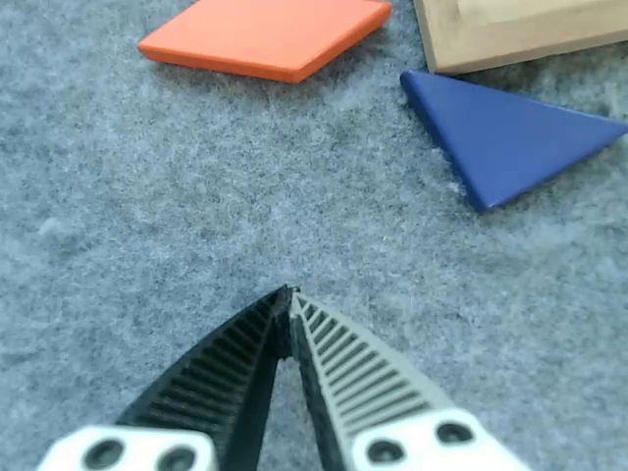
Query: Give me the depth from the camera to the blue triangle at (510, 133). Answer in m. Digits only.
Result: 0.120
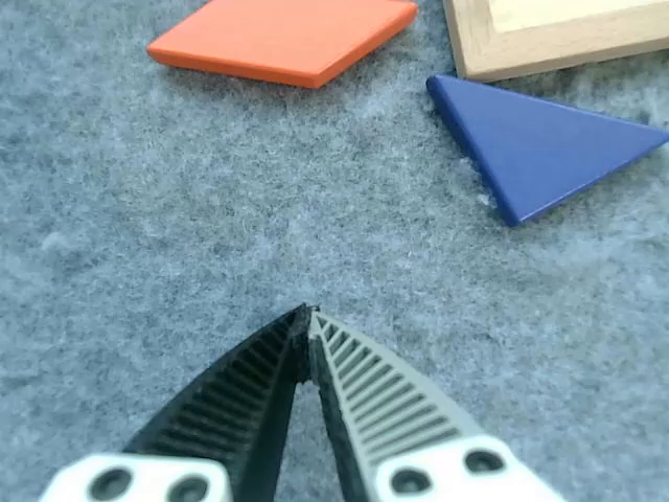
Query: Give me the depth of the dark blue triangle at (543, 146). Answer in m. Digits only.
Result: 0.120
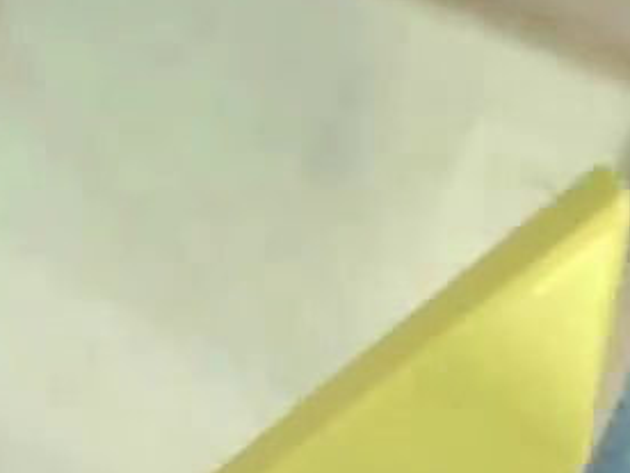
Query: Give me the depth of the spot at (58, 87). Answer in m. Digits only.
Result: 0.159
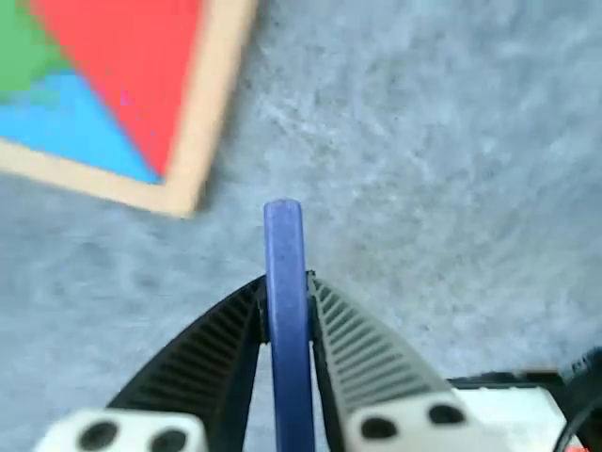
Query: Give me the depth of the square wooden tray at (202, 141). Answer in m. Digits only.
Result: 0.119
